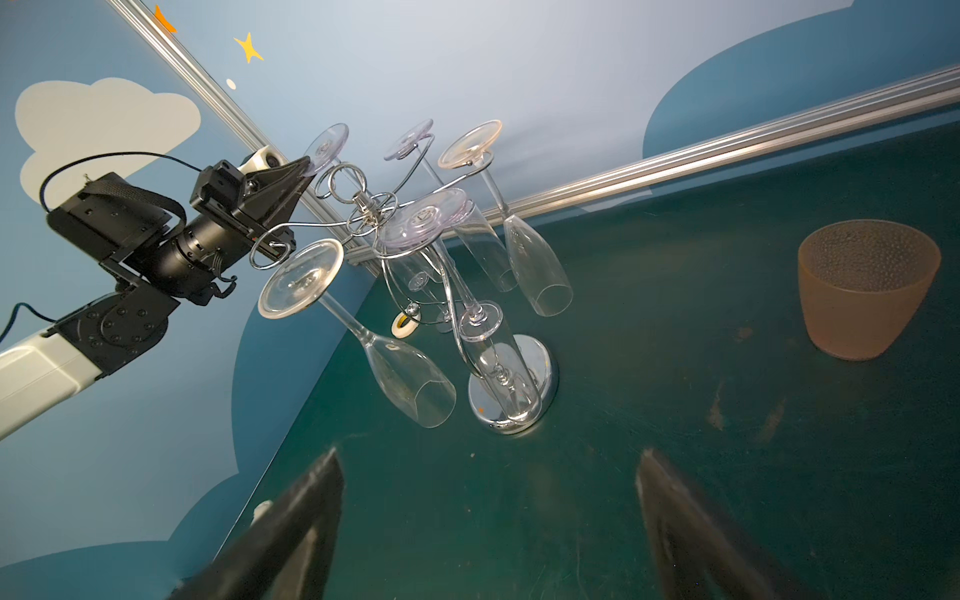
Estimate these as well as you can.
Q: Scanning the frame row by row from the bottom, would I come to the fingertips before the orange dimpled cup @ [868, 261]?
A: Yes.
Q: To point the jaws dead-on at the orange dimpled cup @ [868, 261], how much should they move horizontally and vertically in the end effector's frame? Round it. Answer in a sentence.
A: Go 35 cm to the right and 4 cm down.
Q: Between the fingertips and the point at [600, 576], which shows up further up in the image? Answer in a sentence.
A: The fingertips are further up in the image.
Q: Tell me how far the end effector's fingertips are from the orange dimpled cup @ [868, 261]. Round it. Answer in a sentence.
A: Distance is 41 cm.
